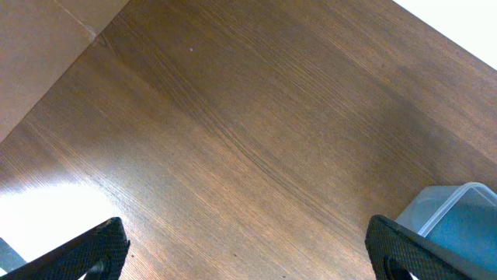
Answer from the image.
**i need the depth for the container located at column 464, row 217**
It's about 383 mm away.

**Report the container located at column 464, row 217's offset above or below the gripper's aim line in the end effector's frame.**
The gripper should go 202 mm down.

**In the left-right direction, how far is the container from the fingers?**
About 330 mm right.

